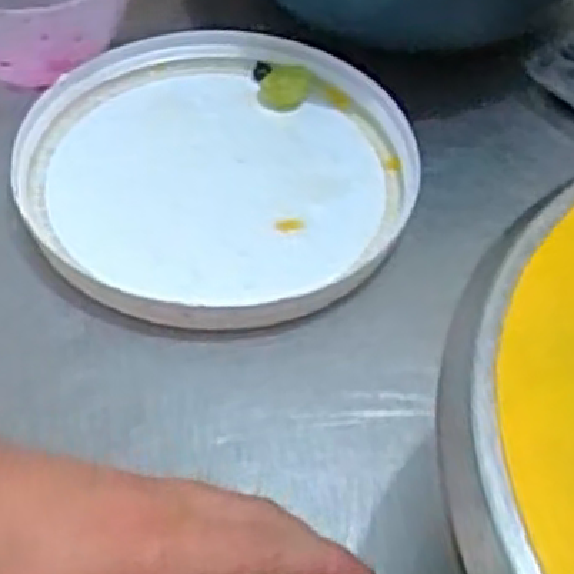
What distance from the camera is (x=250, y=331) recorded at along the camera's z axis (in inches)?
19.40

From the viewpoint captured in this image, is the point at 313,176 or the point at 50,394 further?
the point at 313,176

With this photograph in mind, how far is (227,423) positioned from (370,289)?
0.315 ft

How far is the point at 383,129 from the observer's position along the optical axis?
572mm

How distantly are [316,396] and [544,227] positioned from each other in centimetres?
15.0

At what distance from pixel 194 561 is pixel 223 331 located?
17.1 centimetres

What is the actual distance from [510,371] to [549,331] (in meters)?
0.020

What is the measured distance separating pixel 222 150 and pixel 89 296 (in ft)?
0.417

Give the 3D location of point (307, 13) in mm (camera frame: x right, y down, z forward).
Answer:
(12, -161, 610)

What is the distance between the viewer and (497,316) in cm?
32.9

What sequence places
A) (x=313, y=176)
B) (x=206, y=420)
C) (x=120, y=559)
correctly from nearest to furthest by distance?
(x=120, y=559), (x=206, y=420), (x=313, y=176)

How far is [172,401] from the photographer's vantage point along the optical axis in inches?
18.54

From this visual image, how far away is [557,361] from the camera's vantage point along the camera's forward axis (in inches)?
12.47

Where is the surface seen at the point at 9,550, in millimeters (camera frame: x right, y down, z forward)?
(-83, 78, 320)

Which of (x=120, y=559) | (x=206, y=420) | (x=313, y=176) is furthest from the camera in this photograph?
(x=313, y=176)

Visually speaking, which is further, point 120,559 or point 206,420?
point 206,420

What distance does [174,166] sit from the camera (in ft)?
1.866

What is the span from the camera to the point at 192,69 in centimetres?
61.2

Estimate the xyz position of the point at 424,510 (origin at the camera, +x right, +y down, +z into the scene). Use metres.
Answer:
(0.054, 0.088, 0.438)

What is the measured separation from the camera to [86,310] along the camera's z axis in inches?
19.43

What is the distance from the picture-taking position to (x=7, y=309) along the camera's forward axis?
1.614 feet

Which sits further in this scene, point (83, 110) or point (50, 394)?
point (83, 110)

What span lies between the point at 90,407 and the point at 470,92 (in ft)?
0.945
